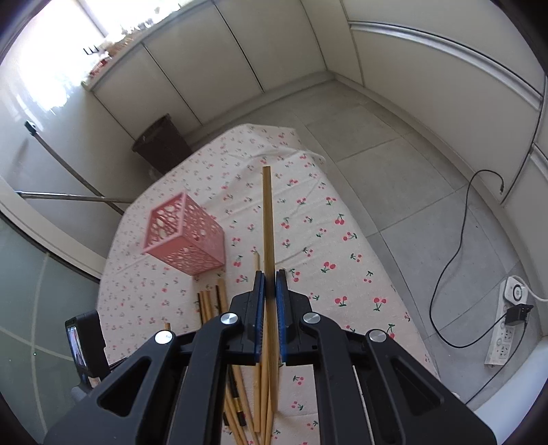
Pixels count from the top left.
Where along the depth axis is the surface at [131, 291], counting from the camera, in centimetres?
Maybe 36.1cm.

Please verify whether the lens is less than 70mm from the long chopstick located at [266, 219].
no

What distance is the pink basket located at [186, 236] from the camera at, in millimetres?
The depth is 236mm.

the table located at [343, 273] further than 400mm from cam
no

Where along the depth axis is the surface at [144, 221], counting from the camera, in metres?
Somewhere near 0.460m.

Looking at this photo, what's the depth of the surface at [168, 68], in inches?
30.1in.

